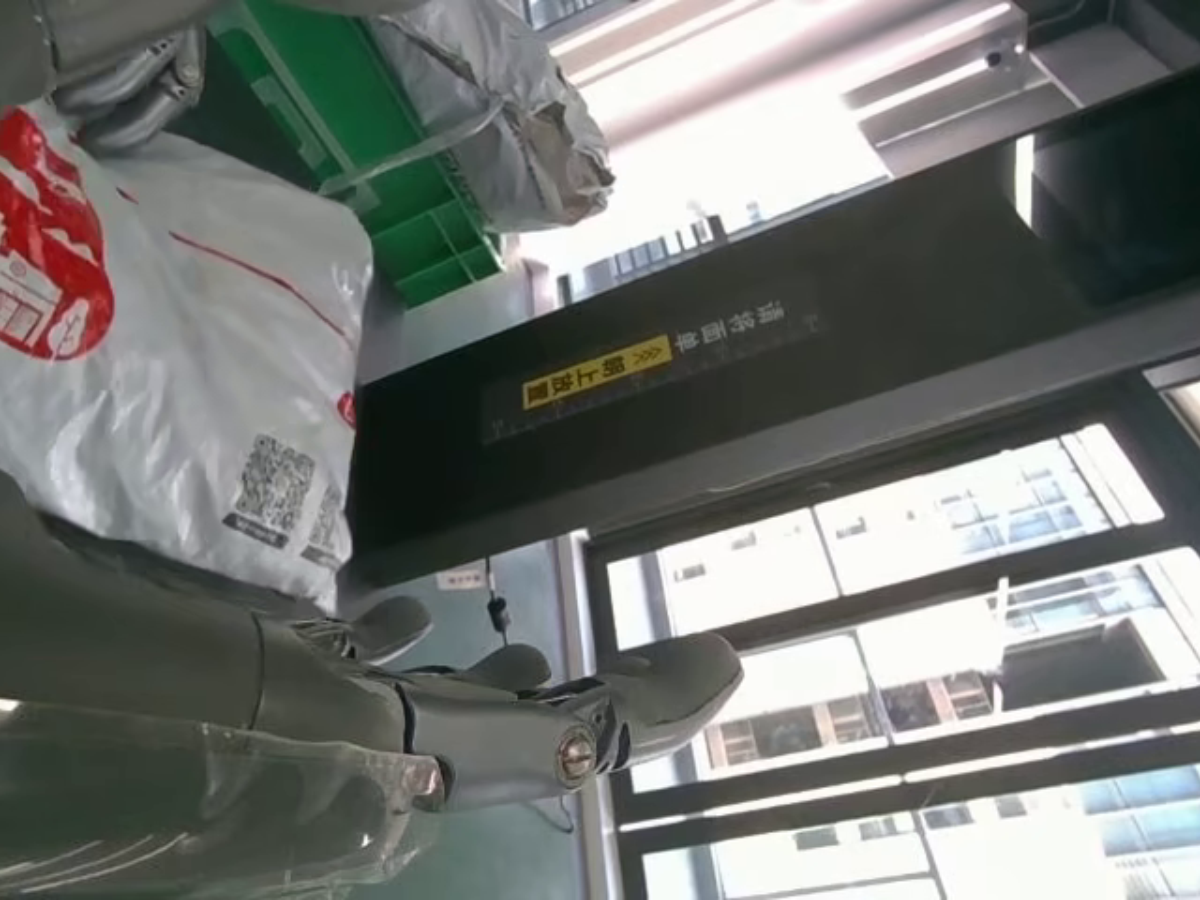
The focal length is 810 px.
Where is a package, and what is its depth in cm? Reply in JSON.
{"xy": [490, 92], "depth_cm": 54.6}
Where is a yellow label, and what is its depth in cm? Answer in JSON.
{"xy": [595, 374], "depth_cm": 47.1}
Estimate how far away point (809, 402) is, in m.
0.397
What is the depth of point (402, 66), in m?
0.547
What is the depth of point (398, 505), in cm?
48.1
